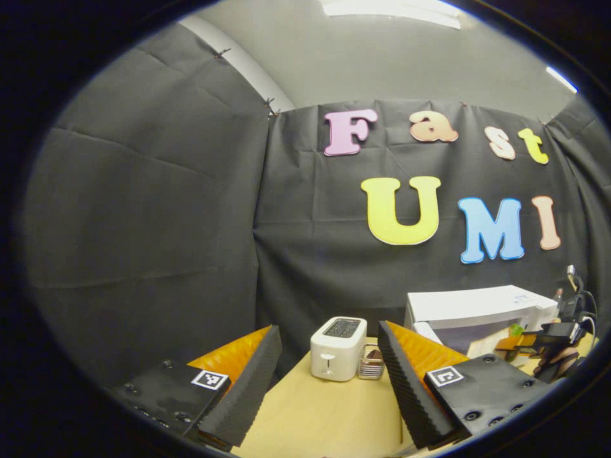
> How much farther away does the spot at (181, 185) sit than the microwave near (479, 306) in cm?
25.3
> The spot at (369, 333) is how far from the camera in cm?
74.4
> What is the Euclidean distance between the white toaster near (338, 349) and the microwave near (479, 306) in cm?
39.8
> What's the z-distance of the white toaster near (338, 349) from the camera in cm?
44.2
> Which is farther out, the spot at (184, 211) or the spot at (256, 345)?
spot at (184, 211)
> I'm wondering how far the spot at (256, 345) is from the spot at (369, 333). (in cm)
81.7
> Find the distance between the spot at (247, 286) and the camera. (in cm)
84.3
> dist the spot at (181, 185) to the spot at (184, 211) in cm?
10.0
